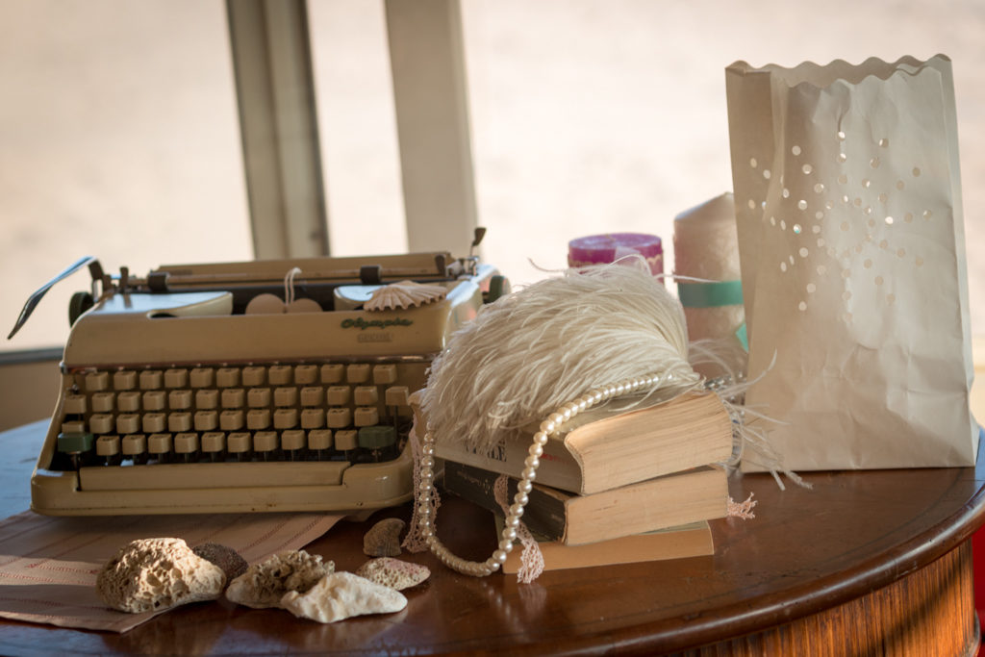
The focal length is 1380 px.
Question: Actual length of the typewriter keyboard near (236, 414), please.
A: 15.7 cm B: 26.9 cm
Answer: B

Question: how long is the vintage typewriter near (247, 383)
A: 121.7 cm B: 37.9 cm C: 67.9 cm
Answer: B

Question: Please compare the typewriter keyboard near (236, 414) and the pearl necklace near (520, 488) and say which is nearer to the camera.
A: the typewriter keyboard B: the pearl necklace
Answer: B

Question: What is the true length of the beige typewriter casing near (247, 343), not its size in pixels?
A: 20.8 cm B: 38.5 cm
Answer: B

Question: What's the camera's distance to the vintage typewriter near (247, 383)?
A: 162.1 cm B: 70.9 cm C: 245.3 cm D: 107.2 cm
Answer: D

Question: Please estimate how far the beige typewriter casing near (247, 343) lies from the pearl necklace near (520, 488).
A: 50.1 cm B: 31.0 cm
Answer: B

